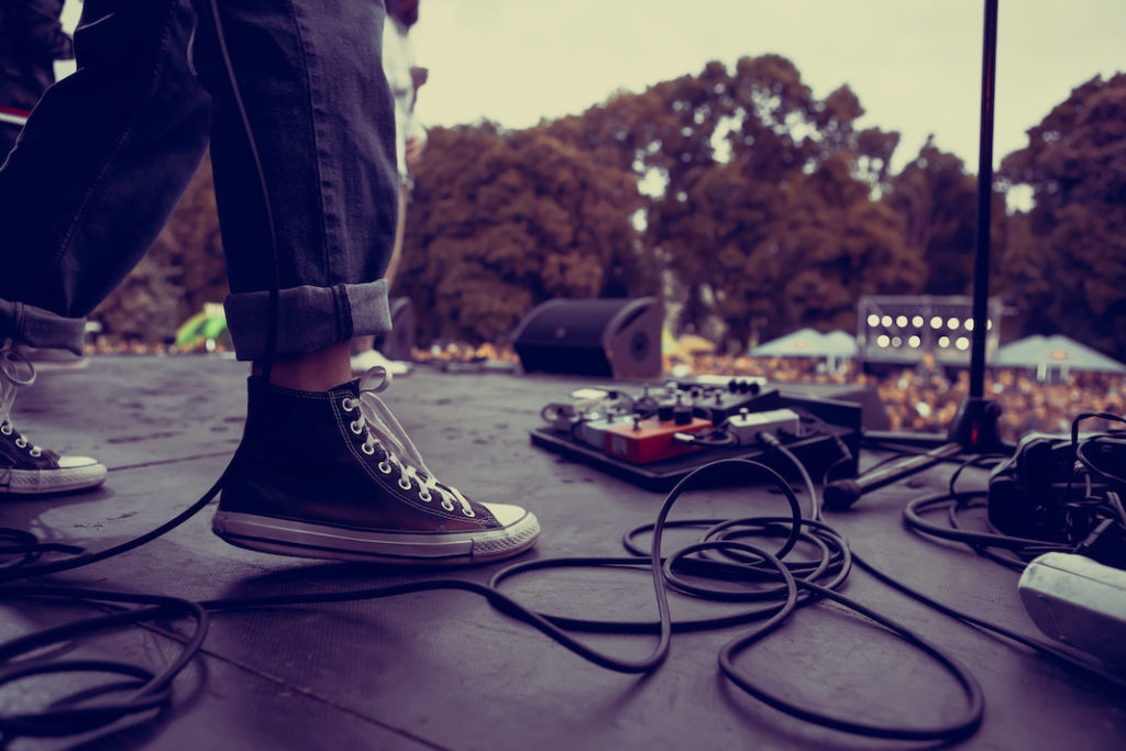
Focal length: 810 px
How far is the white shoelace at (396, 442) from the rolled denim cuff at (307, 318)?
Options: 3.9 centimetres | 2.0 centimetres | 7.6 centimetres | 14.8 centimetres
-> 14.8 centimetres
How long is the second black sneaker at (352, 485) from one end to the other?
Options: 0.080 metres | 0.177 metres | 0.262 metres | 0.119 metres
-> 0.262 metres
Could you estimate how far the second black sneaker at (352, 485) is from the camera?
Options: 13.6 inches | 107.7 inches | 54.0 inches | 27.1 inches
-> 27.1 inches
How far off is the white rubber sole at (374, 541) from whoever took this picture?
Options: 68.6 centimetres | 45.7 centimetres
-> 68.6 centimetres
